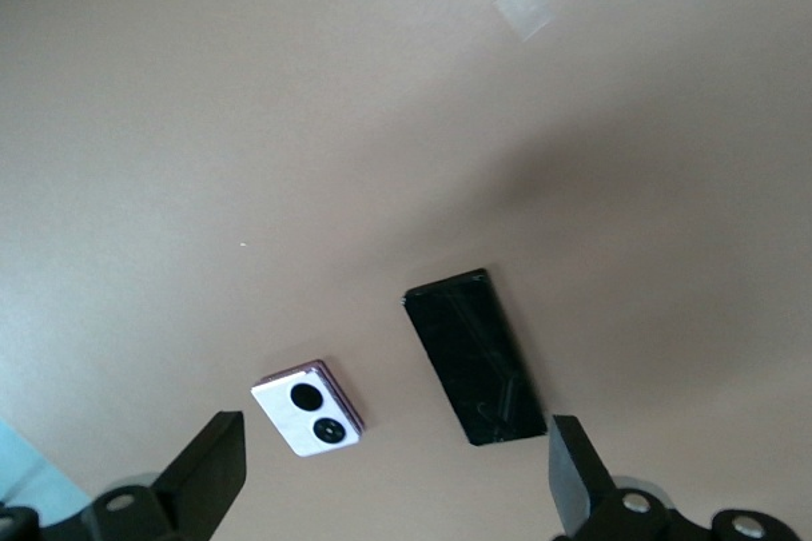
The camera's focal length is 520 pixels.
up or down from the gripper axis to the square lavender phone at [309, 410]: Down
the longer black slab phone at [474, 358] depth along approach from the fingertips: 24.4 centimetres
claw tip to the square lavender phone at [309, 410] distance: 32.9 centimetres
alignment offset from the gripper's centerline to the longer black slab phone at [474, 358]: Right: 4.4 centimetres, down: 6.2 centimetres
